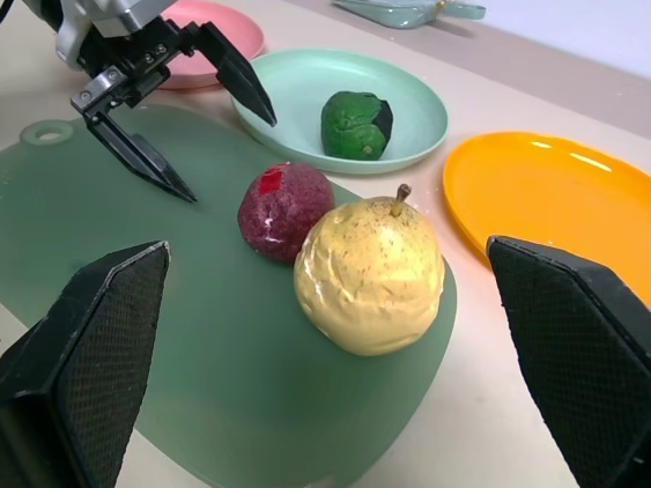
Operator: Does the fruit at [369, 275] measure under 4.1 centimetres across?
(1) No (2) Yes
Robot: (1)
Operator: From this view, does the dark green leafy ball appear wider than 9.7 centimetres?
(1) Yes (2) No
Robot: (2)
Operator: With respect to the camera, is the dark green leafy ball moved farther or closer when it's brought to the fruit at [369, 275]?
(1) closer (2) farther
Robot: (1)
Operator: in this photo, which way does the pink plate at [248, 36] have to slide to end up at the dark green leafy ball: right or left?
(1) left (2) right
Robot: (2)
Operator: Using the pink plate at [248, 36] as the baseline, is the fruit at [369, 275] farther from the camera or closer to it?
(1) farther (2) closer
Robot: (2)
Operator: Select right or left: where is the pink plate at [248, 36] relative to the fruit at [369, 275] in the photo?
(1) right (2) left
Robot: (2)
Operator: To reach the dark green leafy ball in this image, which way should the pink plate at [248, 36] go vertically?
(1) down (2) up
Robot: (1)
